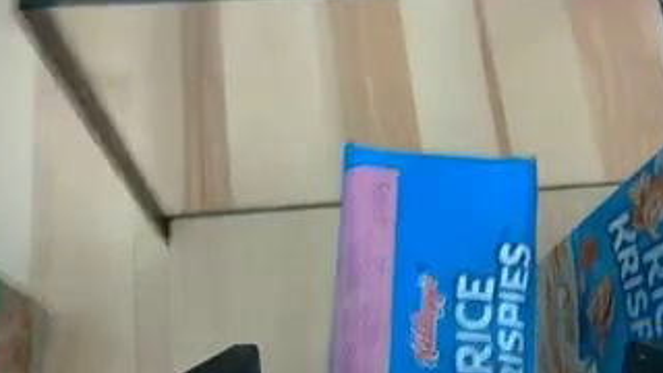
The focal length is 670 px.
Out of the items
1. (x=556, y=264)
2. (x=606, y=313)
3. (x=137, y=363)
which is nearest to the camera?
(x=606, y=313)

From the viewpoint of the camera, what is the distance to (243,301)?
0.251m

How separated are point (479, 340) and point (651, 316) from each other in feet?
0.211

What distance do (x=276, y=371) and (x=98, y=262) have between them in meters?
0.107

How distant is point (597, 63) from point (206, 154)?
0.661 ft

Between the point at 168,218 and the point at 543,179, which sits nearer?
the point at 168,218

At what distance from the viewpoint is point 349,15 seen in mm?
355

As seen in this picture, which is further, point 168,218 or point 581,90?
point 581,90

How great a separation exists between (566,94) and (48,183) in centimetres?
25.0

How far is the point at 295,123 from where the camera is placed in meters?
0.329

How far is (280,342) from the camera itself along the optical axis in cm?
24.6

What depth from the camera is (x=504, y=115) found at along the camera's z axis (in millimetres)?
331

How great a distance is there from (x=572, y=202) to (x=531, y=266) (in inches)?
6.67

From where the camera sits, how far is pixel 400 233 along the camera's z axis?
0.419 ft

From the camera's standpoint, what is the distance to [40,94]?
332mm

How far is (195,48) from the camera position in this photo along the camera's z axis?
34.5 cm

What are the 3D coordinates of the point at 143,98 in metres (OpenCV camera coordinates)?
(-0.089, -0.041, 0.333)

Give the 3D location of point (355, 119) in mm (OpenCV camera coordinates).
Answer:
(12, -32, 331)

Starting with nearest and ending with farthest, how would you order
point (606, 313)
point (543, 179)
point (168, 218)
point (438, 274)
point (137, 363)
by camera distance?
1. point (438, 274)
2. point (606, 313)
3. point (168, 218)
4. point (137, 363)
5. point (543, 179)

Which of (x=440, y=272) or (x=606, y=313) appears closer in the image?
(x=440, y=272)

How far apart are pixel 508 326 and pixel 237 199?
0.209 metres

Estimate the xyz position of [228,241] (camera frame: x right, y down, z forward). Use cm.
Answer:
(-3.9, 2.1, 25.9)

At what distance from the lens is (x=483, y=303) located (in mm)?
121
